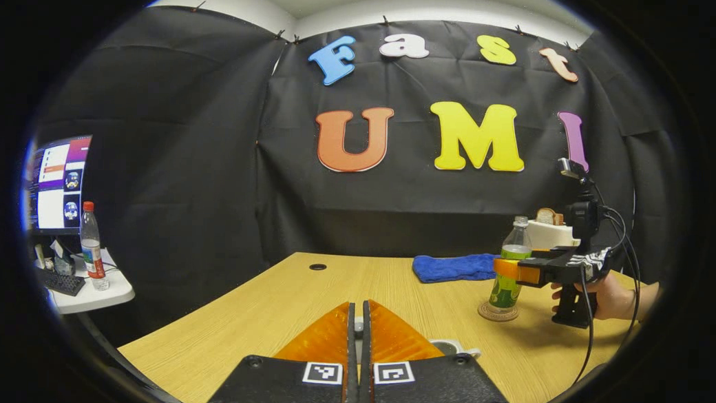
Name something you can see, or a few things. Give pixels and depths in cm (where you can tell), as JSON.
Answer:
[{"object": "teapot", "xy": [450, 346]}, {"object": "bottle", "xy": [516, 244], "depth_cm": 30.1}, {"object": "wooden table", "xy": [275, 312], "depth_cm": 34.2}]

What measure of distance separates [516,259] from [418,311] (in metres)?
0.213

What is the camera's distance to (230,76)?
28.47 inches

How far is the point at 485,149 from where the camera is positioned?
68.0cm

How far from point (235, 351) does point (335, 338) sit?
0.245 m

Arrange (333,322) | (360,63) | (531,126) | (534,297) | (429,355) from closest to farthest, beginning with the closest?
(429,355), (333,322), (534,297), (531,126), (360,63)

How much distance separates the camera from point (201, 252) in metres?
0.645

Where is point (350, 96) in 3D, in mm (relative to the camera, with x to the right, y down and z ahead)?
(-34, -529, 871)

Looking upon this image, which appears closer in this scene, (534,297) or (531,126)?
(534,297)

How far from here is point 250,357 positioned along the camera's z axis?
6.3cm

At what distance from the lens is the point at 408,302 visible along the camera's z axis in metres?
0.405

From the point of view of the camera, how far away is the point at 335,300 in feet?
1.363

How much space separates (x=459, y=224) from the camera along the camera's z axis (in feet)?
2.286

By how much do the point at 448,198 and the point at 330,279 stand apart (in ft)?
1.590

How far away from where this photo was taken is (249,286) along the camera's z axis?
44.6 centimetres

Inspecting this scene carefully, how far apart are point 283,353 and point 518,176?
851mm

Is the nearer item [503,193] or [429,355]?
[429,355]

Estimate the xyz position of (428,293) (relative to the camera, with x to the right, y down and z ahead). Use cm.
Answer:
(16.2, 23.6, 44.2)
